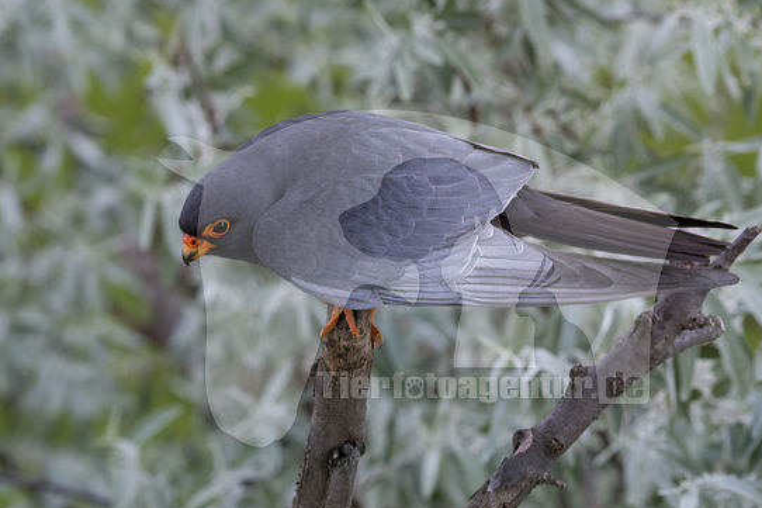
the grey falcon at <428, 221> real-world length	0.266 m
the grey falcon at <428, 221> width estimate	0.102 m
